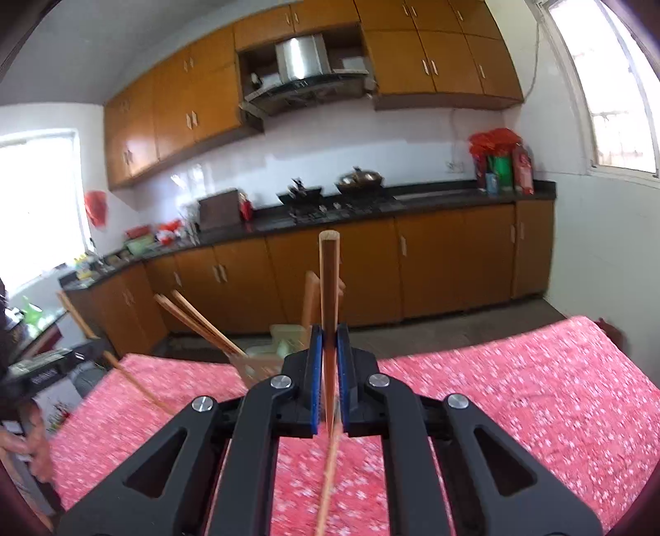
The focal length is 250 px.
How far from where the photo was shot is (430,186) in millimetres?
1781

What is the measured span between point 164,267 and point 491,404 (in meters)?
2.036

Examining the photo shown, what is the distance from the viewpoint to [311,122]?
1.741 metres

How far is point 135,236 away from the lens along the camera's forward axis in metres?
1.907

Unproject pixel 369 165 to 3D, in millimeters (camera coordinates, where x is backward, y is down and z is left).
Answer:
(-1804, -771, -299)

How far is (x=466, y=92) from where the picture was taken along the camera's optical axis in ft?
3.957

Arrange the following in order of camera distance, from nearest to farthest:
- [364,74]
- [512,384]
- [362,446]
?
[362,446], [512,384], [364,74]

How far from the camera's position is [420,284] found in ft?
4.839

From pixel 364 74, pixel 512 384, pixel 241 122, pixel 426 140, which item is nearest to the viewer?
pixel 512 384

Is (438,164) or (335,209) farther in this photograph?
(438,164)

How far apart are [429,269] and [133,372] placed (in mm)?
1489

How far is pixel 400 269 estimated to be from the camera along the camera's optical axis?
1.458 meters

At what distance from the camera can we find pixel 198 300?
5.554ft

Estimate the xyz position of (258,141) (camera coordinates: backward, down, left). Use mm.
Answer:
(-1828, -1027, 578)

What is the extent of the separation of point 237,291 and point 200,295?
331 millimetres

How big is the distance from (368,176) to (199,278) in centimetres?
132.4

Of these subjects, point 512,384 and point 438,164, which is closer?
point 512,384

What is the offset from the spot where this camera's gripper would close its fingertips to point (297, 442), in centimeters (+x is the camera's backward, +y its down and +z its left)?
(-17.4, 21.6, 4.8)

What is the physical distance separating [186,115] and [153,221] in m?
1.254

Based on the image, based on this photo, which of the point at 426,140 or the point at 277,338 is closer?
the point at 277,338

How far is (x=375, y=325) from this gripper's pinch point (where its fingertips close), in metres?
1.590

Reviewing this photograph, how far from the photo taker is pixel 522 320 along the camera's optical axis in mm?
1297

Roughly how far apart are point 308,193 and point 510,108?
1.785m

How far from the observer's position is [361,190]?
1537 millimetres

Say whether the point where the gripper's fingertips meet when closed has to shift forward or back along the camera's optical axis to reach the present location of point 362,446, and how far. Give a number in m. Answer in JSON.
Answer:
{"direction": "forward", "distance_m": 0.155}

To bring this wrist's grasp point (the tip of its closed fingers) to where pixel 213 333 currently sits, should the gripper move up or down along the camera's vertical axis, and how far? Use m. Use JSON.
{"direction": "down", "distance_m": 0.044}

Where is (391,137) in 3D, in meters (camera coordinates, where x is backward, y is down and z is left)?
(-1.711, -0.991, -0.465)
